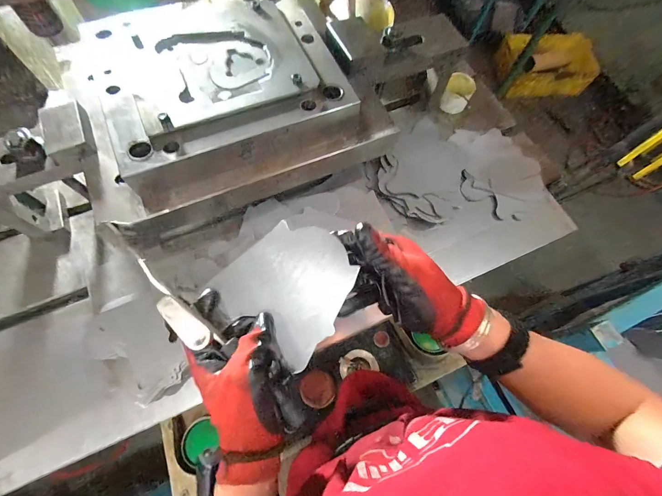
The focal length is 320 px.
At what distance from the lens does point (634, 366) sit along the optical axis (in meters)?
0.609

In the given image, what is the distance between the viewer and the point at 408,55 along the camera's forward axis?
2.010ft

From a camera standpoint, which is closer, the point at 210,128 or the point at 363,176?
the point at 210,128

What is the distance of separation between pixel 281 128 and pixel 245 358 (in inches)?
11.73

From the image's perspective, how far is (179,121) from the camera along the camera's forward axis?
411 millimetres

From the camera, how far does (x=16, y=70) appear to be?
608 mm

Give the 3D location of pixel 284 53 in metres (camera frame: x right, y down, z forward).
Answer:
(-0.066, -0.274, 0.465)

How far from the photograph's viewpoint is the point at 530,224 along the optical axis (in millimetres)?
606

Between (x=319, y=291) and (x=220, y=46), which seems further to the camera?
(x=220, y=46)

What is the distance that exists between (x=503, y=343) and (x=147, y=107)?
48.7cm

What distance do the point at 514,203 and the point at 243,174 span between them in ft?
1.614

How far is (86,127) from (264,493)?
49.9 centimetres

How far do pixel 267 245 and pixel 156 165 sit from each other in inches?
7.26

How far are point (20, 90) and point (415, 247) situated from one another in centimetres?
81.2

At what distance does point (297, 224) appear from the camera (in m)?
0.554

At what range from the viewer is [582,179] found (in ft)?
3.844

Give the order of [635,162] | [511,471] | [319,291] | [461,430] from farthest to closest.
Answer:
1. [635,162]
2. [319,291]
3. [461,430]
4. [511,471]

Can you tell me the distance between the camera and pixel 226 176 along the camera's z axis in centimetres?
44.7

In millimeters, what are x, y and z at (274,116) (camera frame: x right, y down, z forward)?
(-75, -174, 436)

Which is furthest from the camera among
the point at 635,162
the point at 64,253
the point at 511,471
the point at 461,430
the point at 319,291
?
the point at 635,162

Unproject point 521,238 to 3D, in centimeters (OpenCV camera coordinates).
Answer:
(35.9, -1.8, 61.2)

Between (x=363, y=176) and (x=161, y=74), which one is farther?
(x=363, y=176)

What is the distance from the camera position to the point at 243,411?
262 millimetres
